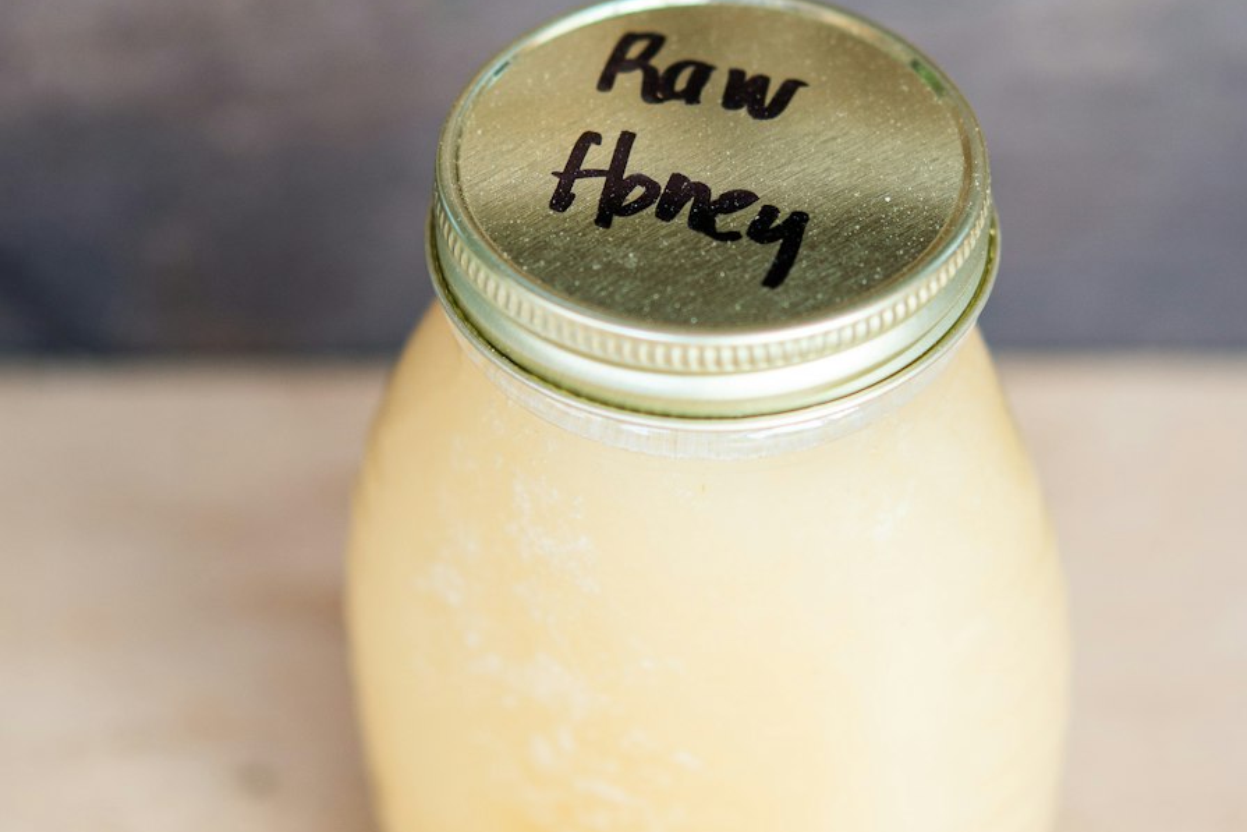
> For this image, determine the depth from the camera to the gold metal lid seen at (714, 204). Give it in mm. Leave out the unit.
371
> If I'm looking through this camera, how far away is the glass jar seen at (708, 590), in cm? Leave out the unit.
37.4
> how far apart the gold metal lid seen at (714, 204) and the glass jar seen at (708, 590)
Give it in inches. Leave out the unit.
2.0
